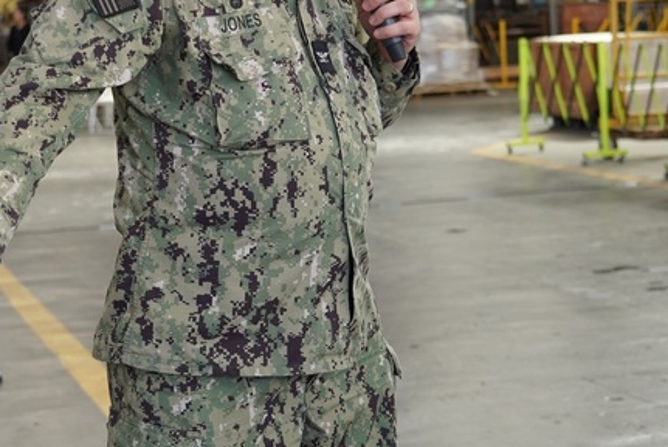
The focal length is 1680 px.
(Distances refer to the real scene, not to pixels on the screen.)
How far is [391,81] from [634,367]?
185 inches

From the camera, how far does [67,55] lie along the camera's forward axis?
251 centimetres

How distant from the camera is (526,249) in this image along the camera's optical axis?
11145 mm

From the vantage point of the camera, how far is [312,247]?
2.66 metres

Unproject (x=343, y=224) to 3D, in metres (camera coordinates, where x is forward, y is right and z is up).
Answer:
(2.70, 0.01, 0.00)

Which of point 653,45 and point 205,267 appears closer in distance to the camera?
point 205,267

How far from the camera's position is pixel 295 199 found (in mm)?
2633

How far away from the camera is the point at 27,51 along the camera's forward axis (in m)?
2.50

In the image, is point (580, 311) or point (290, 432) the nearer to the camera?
point (290, 432)

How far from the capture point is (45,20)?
2.53 meters

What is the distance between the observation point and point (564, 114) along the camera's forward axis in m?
20.0

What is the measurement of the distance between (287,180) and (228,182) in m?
0.09

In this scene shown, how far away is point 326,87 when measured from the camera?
8.90ft

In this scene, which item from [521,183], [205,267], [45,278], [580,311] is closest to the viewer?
[205,267]

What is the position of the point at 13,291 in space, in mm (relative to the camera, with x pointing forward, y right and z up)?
(10584, -2017, -423)

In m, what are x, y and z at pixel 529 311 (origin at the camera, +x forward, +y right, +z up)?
(8.87, 1.02, -0.46)

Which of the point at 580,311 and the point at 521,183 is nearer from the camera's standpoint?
the point at 580,311

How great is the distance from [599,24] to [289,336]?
87.1ft

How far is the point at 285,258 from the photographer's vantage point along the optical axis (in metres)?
2.64

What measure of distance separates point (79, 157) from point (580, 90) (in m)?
6.10

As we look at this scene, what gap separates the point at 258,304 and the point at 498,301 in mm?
6652

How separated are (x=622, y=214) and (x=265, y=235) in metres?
10.2

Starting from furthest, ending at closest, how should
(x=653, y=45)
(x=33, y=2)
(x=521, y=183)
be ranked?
(x=33, y=2) > (x=653, y=45) > (x=521, y=183)
